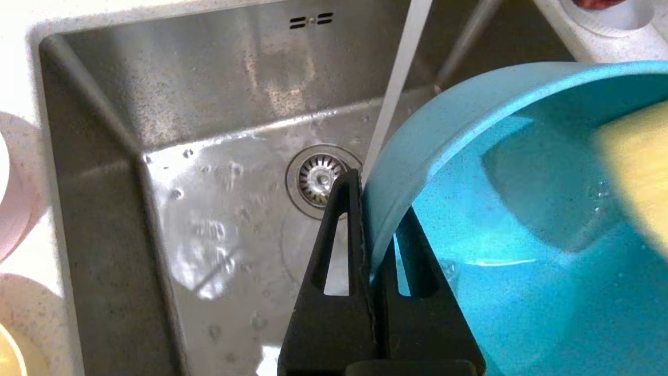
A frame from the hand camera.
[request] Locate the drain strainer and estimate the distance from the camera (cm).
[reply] (x=319, y=181), 51.9 centimeters
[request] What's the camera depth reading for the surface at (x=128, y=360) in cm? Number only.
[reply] 28.9
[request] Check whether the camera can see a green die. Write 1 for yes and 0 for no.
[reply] 0
